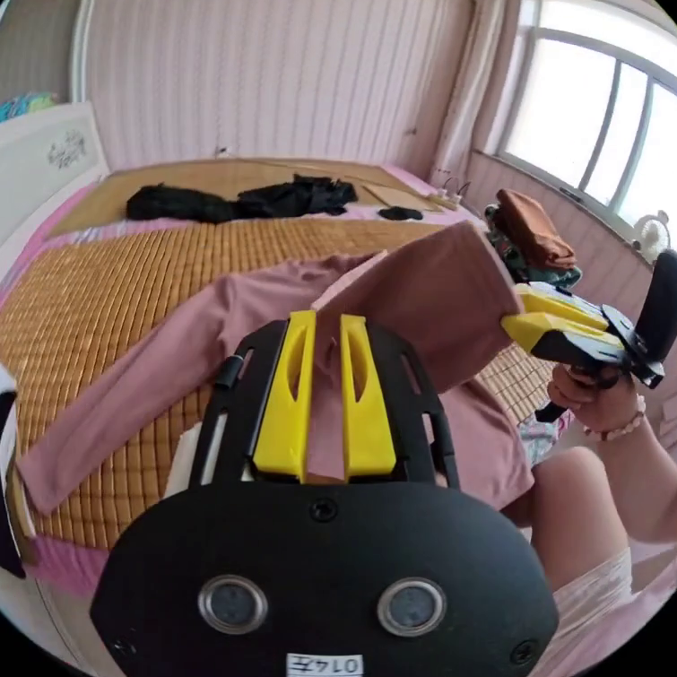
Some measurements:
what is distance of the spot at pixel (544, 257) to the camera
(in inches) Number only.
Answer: 22.2
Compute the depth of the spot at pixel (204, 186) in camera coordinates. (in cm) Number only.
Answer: 99.3
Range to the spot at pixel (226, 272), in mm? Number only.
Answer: 605
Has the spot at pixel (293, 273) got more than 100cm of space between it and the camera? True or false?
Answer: false
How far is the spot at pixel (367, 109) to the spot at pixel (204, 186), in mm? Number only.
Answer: 1458
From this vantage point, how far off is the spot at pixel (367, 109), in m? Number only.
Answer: 1.457
